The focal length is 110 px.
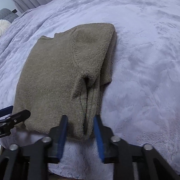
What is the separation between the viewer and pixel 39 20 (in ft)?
2.302

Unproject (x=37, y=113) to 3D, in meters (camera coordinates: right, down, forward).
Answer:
(-0.091, 0.041, 0.174)

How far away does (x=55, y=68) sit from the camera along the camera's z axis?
198 millimetres

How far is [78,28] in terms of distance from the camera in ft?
0.798

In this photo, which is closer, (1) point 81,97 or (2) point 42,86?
(1) point 81,97

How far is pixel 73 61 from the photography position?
17.9 centimetres

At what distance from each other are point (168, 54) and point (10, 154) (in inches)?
9.47

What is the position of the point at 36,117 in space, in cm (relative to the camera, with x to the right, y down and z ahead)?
(-9.1, 4.7, 17.1)

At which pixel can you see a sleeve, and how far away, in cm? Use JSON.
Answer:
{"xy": [92, 52], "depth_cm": 17.0}

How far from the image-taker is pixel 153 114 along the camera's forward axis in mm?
119

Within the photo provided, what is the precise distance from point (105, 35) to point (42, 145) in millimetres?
194

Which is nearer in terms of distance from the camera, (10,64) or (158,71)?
(158,71)

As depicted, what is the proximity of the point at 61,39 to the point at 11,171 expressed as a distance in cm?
28.0

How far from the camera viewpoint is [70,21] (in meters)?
0.404

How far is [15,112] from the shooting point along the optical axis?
7.96 inches

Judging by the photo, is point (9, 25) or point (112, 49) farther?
point (9, 25)

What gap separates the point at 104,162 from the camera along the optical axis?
0.065 m

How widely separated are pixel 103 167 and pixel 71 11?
2.103 feet
